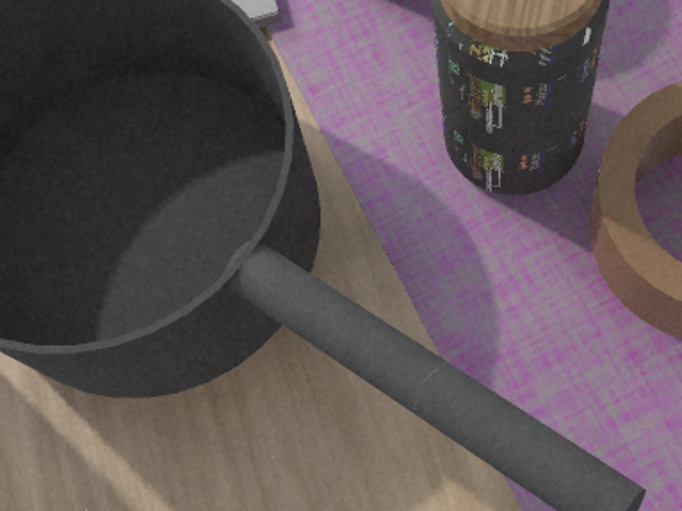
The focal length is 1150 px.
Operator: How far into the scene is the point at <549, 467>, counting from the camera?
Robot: 370 mm
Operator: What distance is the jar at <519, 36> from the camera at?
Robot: 388 mm
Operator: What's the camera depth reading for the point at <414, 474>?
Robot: 495 mm
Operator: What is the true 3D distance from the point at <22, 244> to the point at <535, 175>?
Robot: 242 mm
